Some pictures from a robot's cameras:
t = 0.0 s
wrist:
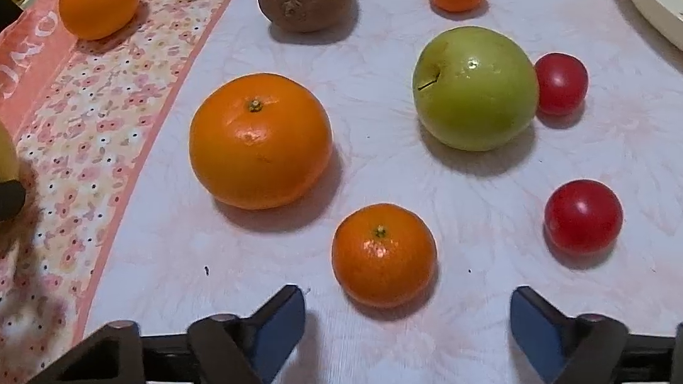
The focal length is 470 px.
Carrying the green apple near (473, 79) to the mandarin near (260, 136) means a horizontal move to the left in the frame.
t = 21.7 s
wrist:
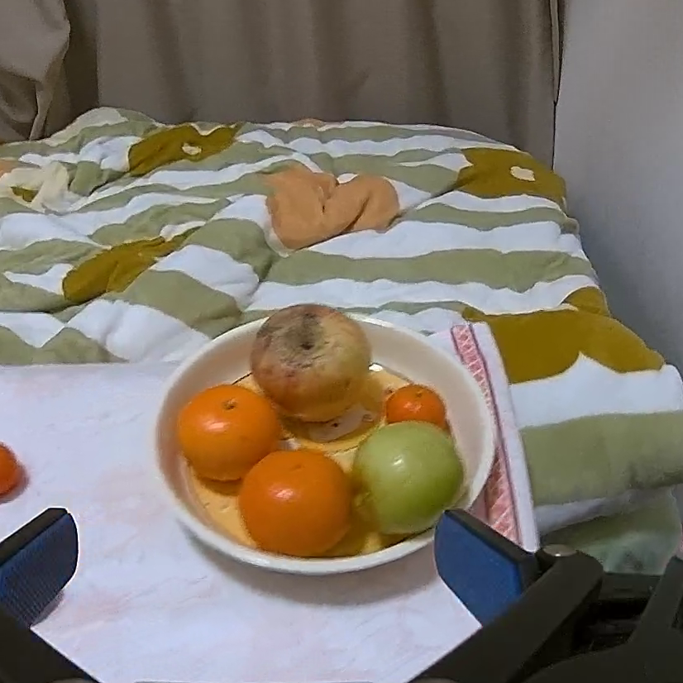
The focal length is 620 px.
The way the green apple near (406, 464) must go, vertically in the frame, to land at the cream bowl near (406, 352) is up.
